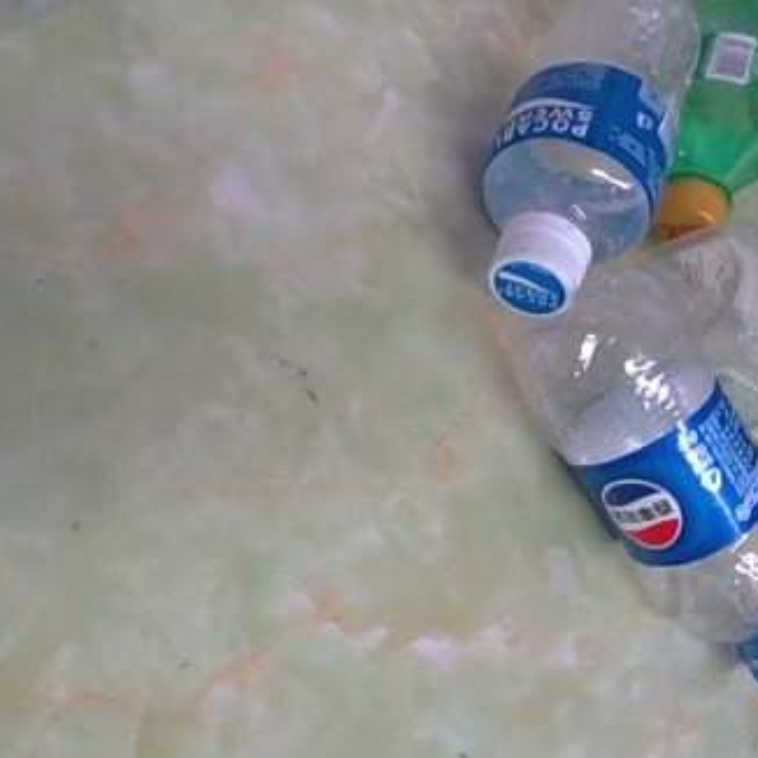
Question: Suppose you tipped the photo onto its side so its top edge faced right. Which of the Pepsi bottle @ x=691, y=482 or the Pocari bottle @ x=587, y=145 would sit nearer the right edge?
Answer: the Pocari bottle

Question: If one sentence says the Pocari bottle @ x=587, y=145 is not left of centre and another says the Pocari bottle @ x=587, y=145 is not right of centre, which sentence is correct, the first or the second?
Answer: the first

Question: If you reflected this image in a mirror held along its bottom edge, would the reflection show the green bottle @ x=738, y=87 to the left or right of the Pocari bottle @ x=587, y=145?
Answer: right

